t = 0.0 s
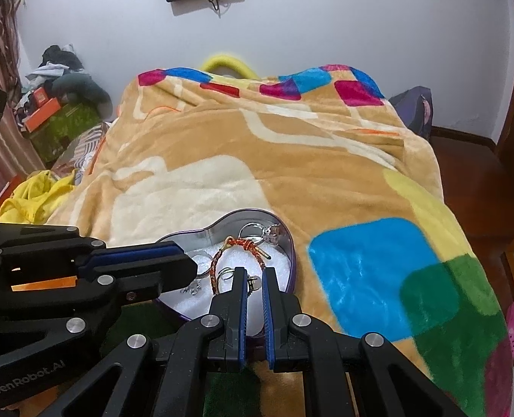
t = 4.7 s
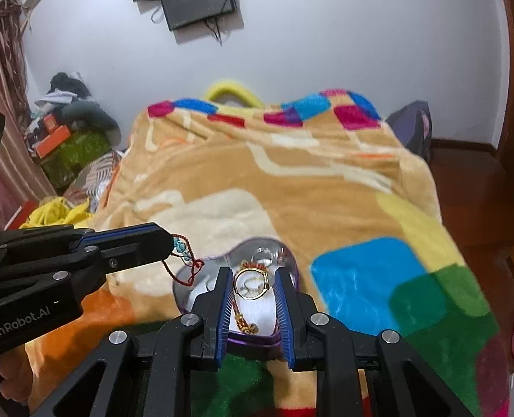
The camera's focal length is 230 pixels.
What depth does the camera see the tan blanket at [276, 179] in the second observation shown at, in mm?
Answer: 302 mm
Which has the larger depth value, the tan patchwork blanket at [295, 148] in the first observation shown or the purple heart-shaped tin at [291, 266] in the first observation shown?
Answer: The tan patchwork blanket
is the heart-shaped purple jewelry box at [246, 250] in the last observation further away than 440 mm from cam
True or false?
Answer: False
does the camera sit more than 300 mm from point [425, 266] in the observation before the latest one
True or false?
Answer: False
